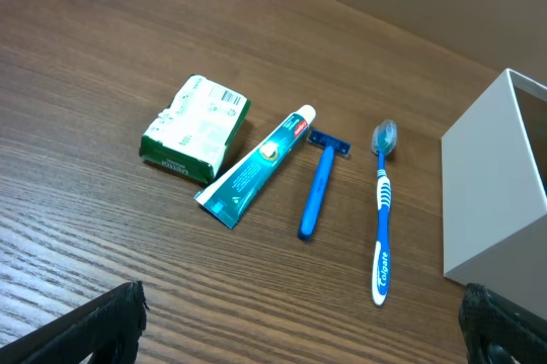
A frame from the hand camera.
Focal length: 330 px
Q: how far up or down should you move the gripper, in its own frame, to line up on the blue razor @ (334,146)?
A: down by 3.3 cm
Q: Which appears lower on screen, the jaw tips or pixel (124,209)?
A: the jaw tips
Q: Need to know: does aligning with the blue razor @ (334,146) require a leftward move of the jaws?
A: no
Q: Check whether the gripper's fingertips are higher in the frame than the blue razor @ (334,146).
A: no
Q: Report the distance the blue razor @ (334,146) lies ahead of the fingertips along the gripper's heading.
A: 22.4 cm
